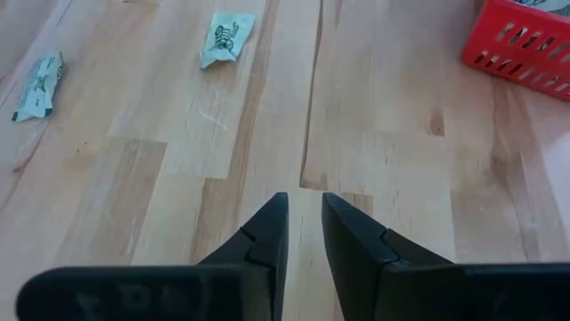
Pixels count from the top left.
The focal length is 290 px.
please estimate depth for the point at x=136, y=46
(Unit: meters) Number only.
0.220

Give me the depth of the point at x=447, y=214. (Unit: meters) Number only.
0.162

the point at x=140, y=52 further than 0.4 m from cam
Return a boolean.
false

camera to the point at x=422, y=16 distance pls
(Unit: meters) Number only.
0.220

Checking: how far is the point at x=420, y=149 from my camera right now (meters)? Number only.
0.178

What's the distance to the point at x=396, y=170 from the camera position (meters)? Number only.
0.173

